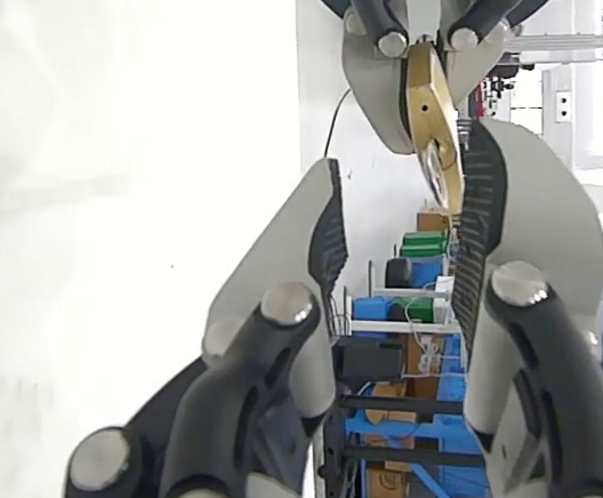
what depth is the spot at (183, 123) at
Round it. Approximately 33 cm.
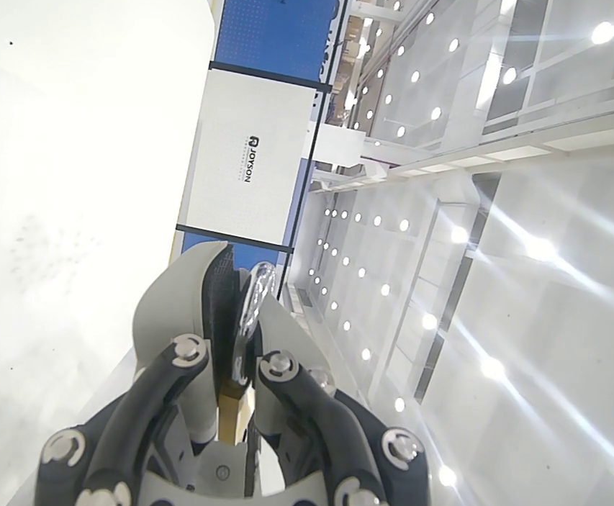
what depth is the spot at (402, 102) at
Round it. Approximately 1066 cm.
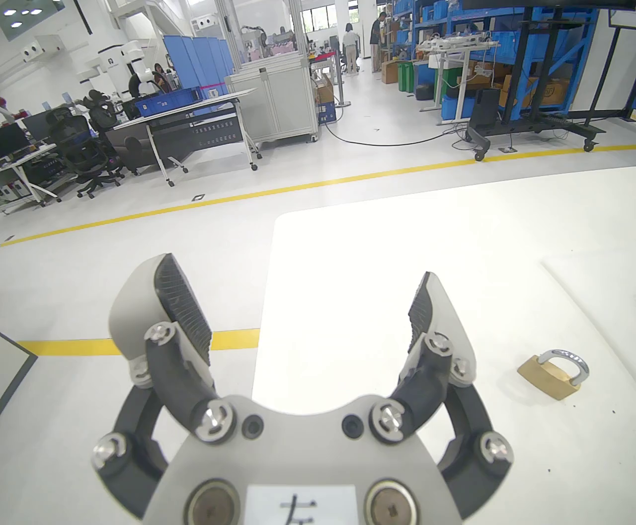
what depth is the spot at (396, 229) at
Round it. Approximately 44 cm.
